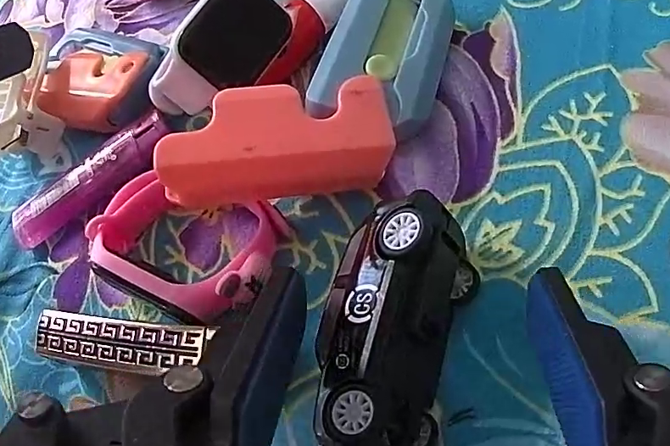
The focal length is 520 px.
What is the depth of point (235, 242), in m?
0.160
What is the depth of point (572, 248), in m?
0.144
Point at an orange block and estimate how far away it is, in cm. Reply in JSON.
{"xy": [260, 147], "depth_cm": 13.9}
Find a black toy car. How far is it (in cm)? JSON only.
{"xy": [402, 276], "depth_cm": 11.6}
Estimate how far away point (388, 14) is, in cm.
17.9
